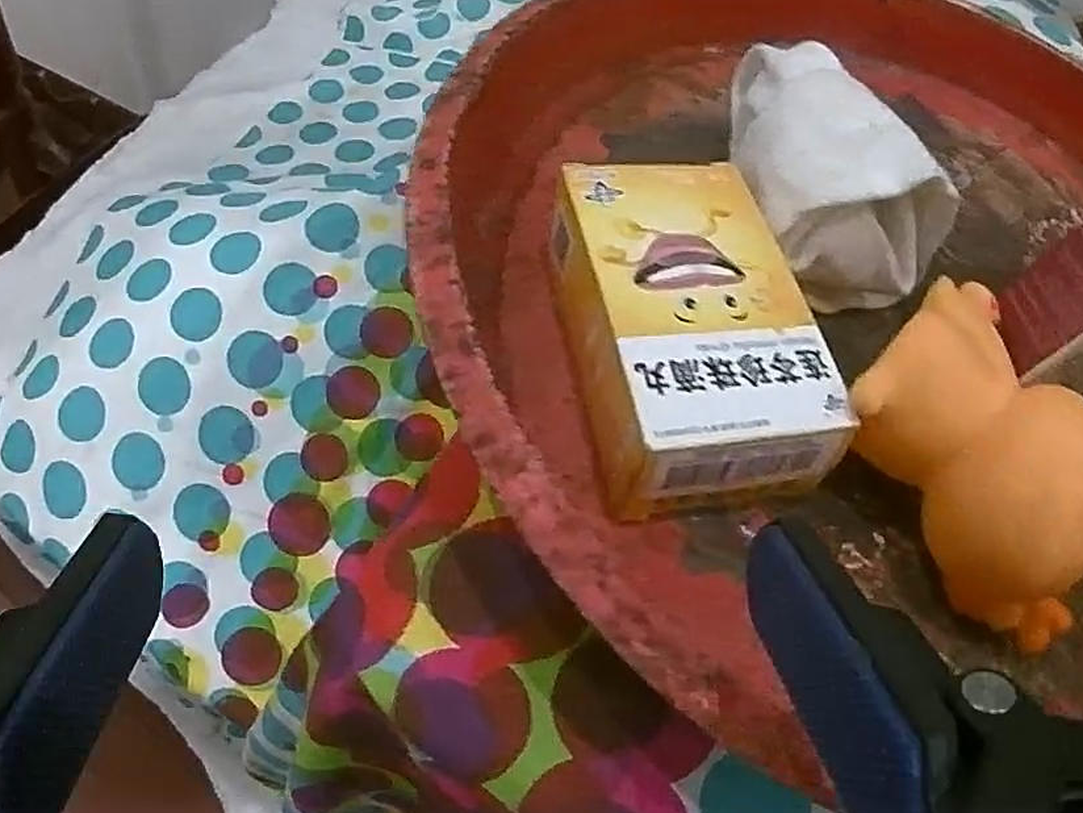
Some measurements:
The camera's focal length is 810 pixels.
Check whether the width of the yellow box at (709, 380) is under 7.4cm. Return a boolean.
True
Which one is closer up, the round red tray at (614, 71) or the orange toy at (1031, 487)?
orange toy
